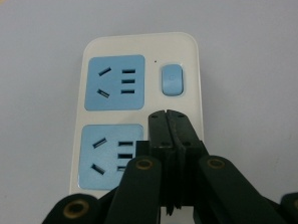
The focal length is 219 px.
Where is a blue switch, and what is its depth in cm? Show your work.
Pixel: (172, 80)
Endpoints: (161, 80), (182, 80)
Apparent size = 182 - 161 = 21 px
Real size ≈ 1.2 cm
Depth = focal length · real size / apparent size = 219 · 1.2 / 21 = 12.5 cm
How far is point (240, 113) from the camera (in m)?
0.144
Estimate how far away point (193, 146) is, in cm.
7.6
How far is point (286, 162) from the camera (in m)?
0.132
